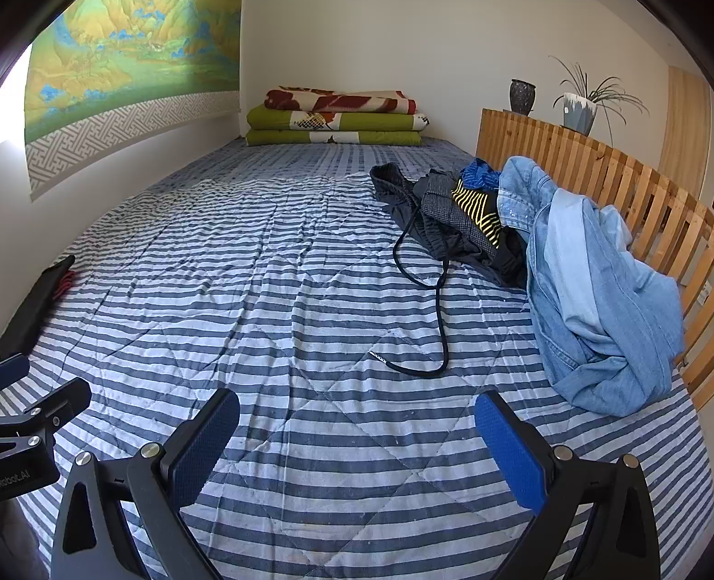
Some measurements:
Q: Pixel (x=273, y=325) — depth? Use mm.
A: Somewhere near 295 mm.
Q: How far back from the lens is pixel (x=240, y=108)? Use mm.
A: About 1388 mm.
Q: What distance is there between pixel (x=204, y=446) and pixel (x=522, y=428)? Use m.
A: The distance is about 0.104 m.
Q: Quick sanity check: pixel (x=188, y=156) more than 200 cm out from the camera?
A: No
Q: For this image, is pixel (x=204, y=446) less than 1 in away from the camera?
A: No
